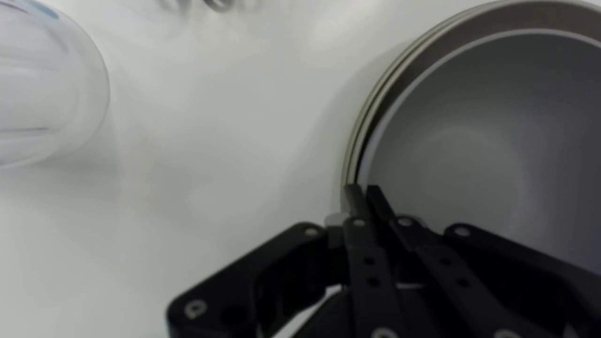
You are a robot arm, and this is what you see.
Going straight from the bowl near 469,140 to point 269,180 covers 0.142 m.
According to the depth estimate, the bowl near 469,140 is 0.240 m from the camera.
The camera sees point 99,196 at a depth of 0.218 m.
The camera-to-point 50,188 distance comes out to 0.212 m.
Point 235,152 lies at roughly 0.226 m from the camera.
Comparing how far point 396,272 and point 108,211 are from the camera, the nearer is point 396,272.
